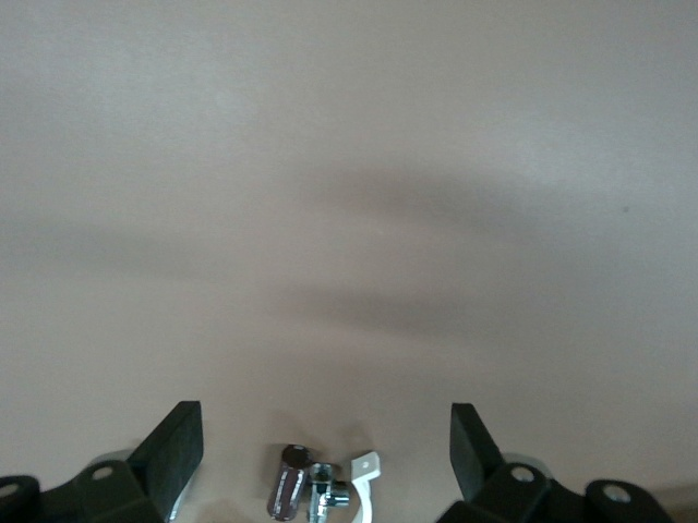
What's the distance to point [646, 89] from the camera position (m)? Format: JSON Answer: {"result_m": 0.321}
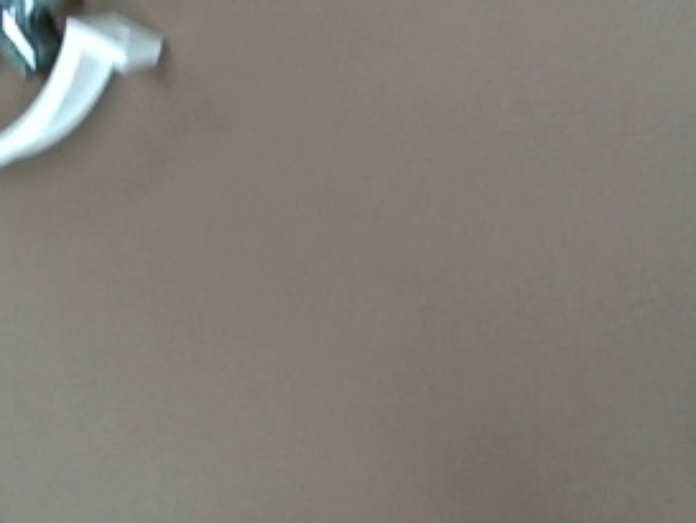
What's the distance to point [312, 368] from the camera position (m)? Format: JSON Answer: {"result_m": 0.389}
